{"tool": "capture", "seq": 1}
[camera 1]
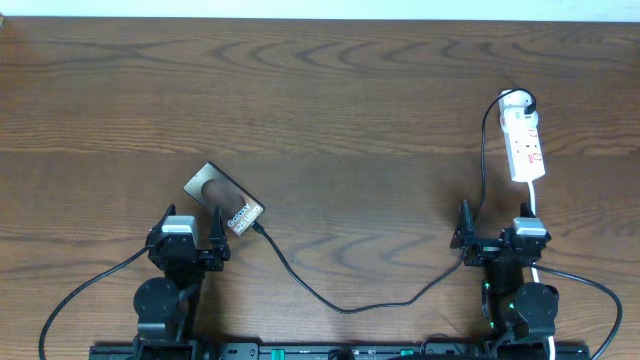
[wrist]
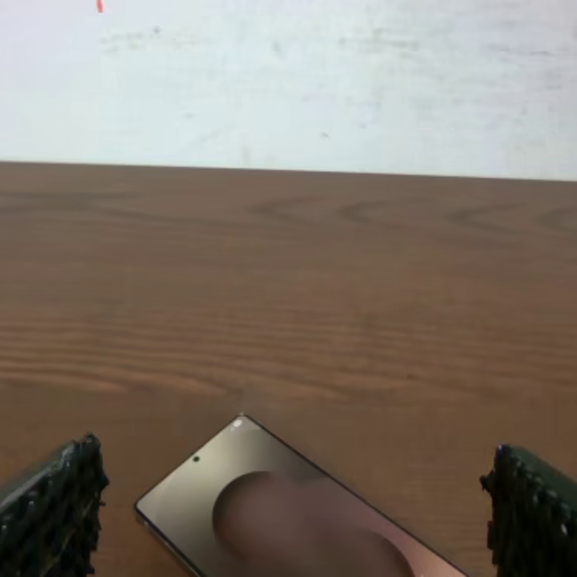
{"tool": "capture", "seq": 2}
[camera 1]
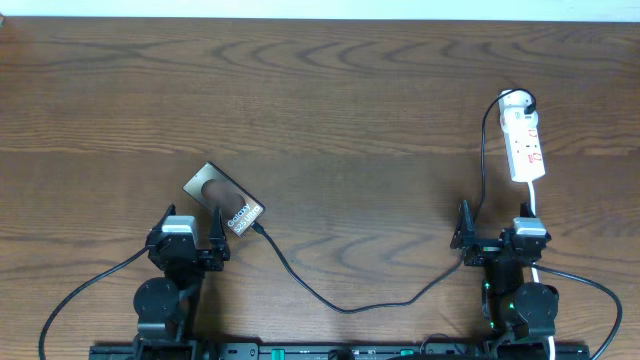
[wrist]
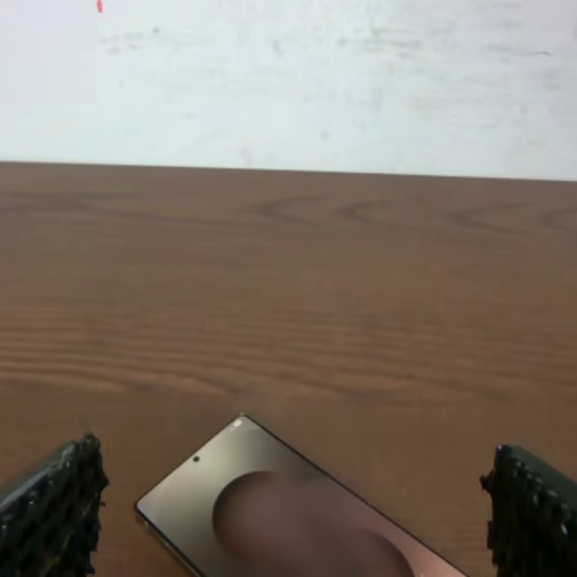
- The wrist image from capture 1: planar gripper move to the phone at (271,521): Left by 2 centimeters / down by 13 centimeters.
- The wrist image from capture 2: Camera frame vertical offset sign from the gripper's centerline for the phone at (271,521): Down.
